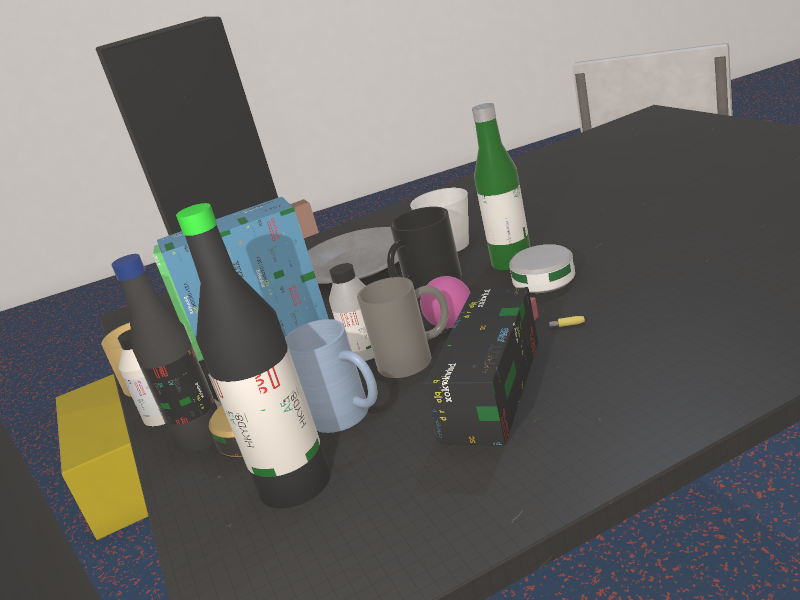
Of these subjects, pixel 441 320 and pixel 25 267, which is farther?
pixel 25 267

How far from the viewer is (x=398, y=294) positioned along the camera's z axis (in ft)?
3.12

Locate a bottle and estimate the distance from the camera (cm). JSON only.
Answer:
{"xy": [166, 359], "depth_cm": 84.1}

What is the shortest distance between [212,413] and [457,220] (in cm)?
49.5

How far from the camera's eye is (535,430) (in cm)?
78.2

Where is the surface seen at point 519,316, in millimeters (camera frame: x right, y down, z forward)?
(130, 18, 849)

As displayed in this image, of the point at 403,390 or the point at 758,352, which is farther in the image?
the point at 403,390

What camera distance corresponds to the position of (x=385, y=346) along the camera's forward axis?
0.91 m

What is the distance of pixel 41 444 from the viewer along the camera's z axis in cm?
275.6

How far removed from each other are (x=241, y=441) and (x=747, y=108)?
13.691ft

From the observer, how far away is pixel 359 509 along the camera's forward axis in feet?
2.42

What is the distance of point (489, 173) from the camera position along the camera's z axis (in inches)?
41.79

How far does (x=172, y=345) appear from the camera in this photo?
0.84 m

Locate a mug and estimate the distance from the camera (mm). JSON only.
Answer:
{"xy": [331, 375], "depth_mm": 832}

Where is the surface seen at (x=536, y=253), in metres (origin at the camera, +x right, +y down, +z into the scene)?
(0.186, -0.063, 1.066)

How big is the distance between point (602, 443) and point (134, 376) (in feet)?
1.78

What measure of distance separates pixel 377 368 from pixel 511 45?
3.72 m

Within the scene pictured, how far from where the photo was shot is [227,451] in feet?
2.81
